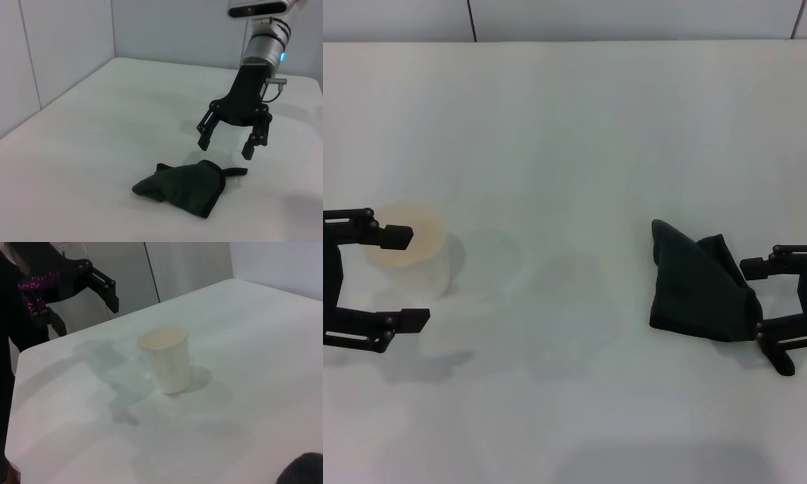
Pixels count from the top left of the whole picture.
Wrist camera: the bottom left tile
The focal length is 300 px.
To grasp the cup at <166, 365>, the gripper must open about 6 centimeters.
Based on the photo, the length of the cup at <166, 365> is estimated at 10 centimeters.
